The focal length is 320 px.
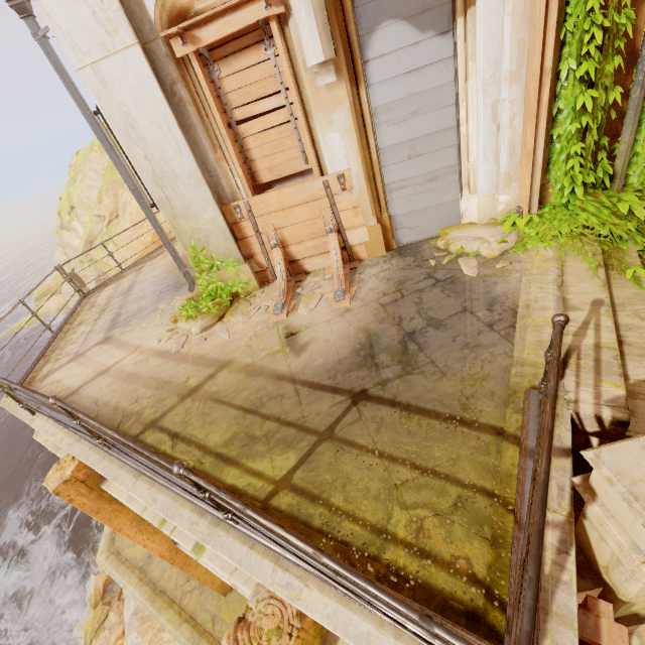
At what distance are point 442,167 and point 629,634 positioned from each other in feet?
18.9

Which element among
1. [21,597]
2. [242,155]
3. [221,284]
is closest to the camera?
[242,155]

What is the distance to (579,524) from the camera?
234 cm

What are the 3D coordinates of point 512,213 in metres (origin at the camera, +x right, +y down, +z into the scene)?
(3.01, -1.74, 5.12)

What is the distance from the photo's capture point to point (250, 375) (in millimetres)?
4355

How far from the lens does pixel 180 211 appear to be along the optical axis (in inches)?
212

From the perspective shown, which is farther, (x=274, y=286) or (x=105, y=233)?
(x=105, y=233)

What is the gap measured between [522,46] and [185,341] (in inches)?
248

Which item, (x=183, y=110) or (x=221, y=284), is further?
(x=221, y=284)

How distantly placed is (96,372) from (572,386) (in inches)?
267

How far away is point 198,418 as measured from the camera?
4.00m

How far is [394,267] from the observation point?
5453 mm

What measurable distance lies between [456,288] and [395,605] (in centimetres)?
392

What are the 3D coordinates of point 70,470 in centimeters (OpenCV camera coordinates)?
(-357, 209, 456)

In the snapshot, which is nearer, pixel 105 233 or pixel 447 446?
pixel 447 446

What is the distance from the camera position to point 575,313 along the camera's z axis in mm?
3516

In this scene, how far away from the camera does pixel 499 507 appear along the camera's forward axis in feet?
7.71

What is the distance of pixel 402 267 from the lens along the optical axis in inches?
212

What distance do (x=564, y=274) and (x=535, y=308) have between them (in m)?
0.81

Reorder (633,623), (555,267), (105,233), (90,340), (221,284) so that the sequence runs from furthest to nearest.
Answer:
(105,233) > (90,340) > (221,284) > (555,267) > (633,623)

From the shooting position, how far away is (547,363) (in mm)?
2514

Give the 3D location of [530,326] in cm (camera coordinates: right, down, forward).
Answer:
(229, 4, 354)

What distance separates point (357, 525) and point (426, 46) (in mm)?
5661
